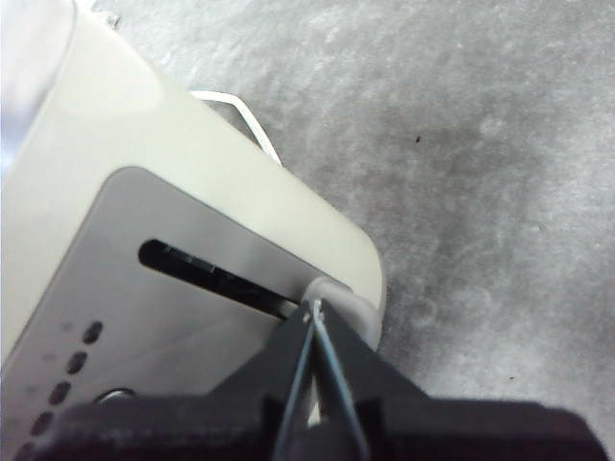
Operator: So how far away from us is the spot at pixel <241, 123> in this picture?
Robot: 372 mm.
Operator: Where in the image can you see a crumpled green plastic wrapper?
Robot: No crumpled green plastic wrapper visible.
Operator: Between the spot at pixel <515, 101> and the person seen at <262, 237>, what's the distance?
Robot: Not in frame.
